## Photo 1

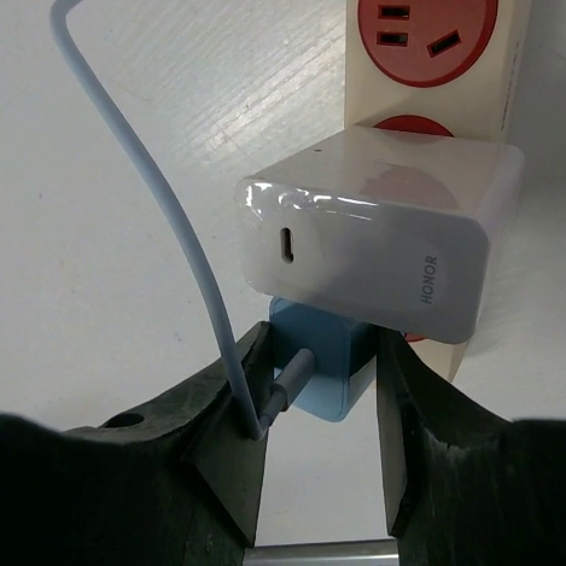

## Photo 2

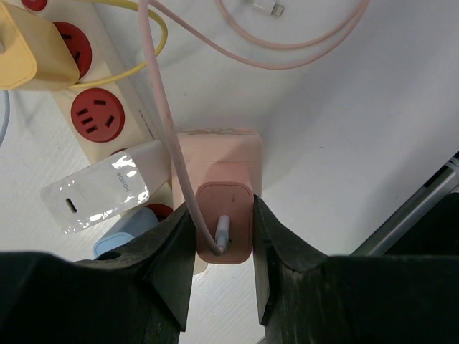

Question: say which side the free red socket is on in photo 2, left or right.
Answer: Left.

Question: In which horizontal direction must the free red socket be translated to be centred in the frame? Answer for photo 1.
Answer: Left.

